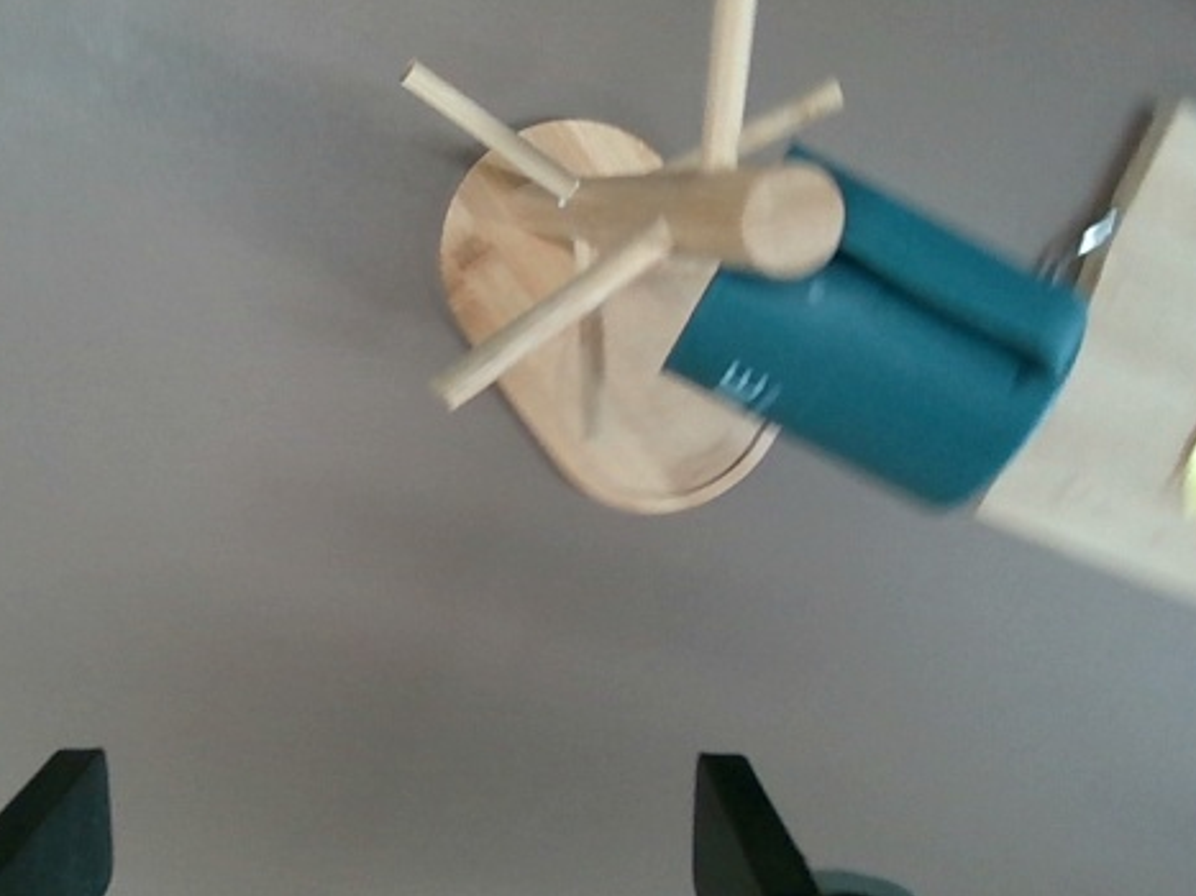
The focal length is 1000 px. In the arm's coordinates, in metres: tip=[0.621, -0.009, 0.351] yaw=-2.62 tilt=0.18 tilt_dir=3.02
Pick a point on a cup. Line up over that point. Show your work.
Cup: pixel (900, 354)
Going straight down, the gripper lands at: (342, 425)
Gap right in the picture ≈ 0.144 m
Gap up in the picture ≈ 0.060 m
Picture right, in the arm's axes = (cos(yaw), sin(yaw)) = (cos(-2.62), sin(-2.62)) = (-0.867, -0.498)
Picture up, in the arm's axes = (-sin(yaw), cos(yaw)) = (0.498, -0.867)
Move = gap right × picture right + gap up × picture up = 0.144 × (-0.867, -0.498) + 0.060 × (0.498, -0.867) = (-0.095, -0.124) m
Target = tip + move = (0.621, -0.009) + (-0.095, -0.124) = (0.526, -0.133) m
Distance to move = √((-0.095)² + (-0.124)²) = 0.156 m
Lined up before the move (within 0.02 m)? 0.156 ≥ 0.02, so no
